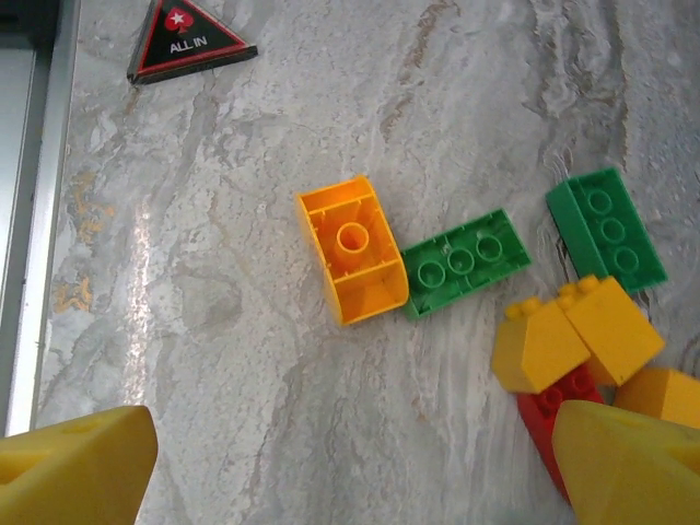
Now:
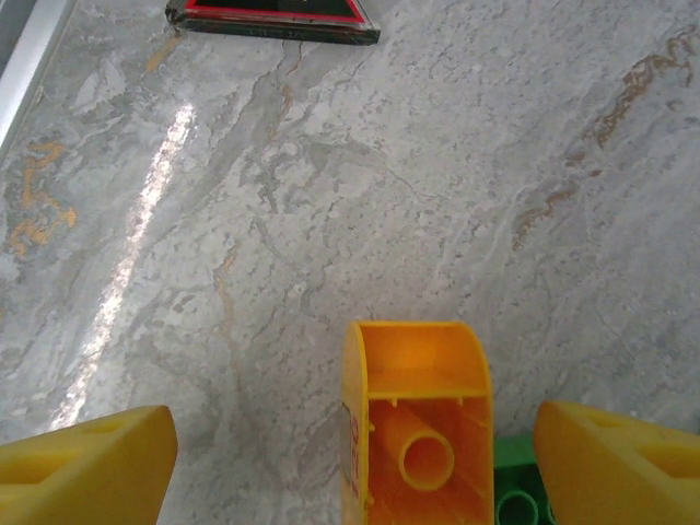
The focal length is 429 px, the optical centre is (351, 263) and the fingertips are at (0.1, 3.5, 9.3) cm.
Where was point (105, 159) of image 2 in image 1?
[119, 172]
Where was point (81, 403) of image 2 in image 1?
[154, 312]
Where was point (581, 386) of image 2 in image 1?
[459, 207]
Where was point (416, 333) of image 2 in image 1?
[332, 191]
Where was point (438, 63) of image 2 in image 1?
[299, 54]
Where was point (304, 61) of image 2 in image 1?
[218, 79]
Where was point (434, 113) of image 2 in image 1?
[307, 82]
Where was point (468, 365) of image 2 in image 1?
[363, 190]
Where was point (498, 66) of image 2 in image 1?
[337, 43]
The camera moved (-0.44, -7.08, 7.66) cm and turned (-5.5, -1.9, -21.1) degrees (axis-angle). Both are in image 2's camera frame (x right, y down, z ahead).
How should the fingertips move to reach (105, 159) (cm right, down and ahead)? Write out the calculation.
In image 1: (119, 172)
Lens distortion: small
Without the rotation = (119, 172) rotated by (5.5, 1.9, 21.1) degrees = (186, 53)
Disparity in y = 53 - 159 = -106 px
Pixels from centre = 53 - 263 = -210 px
Depth = (focal length * move down - pixels from centre * move ahead) / disparity = (429 * (-7.08) - (-210) * 7.66) / (-106) = (-3037.32 - (-1608.6)) / (-106) = -1428.72 / (-106) = 13.5 cm
Right of the camera = (x - centre x) * depth / focal length = (105 - 351) * 13.5 / 429 = -7.7 cm
Down from the camera = (y - centre y) * depth / focal length = (159 - 263) * 13.5 / 429 = -3.3 cm
Offset = (right, down, depth) - fingertips = (-7.7, -3.3, 13.5) - (0.1, 3.5, 9.3) = (-7.8, -6.8, 4.2) cm
If I closed now, would that point be between the fingertips? no
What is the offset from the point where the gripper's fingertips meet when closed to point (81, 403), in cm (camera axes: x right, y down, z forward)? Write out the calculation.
In image 1: (154, 312)
Lens distortion: small
Without the rotation = (154, 312) rotated by (5.5, 1.9, 21.1) degrees = (173, 201)
Disparity in y = 201 - 403 = -202 px
Pixels from centre = 201 - 263 = -62 px
Depth = (focal length * move down - pixels from centre * move ahead) / disparity = (429 * (-7.08) - (-62) * 7.66) / (-202) = (-3037.32 - (-474.92)) / (-202) = -2562.4 / (-202) = 12.7 cm
Right of the camera = (x - centre x) * depth / focal length = (81 - 351) * 12.7 / 429 = -8.0 cm
Down from the camera = (y - centre y) * depth / focal length = (403 - 263) * 12.7 / 429 = 4.1 cm
Offset = (right, down, depth) - fingertips = (-8.0, 4.1, 12.7) - (0.1, 3.5, 9.3) = (-8.1, 0.6, 3.4) cm
If I closed now, would that point be between the fingertips? no
